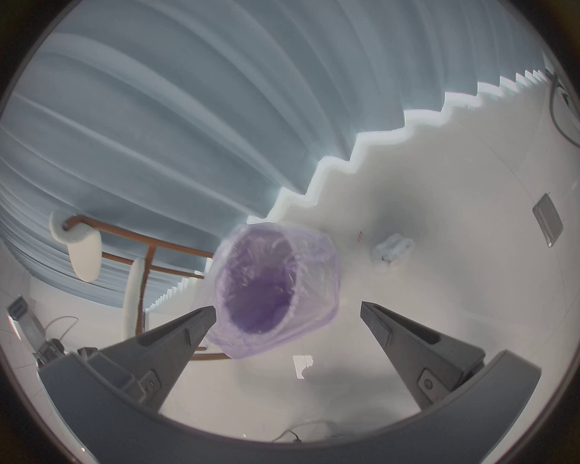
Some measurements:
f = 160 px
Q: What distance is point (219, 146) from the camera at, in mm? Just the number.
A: 430
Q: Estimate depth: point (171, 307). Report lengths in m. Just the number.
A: 1.209
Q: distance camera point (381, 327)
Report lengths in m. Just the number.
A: 0.069
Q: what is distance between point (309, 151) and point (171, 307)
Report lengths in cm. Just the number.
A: 173.6
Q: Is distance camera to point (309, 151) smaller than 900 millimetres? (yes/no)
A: Yes
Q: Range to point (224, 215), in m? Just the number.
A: 0.649
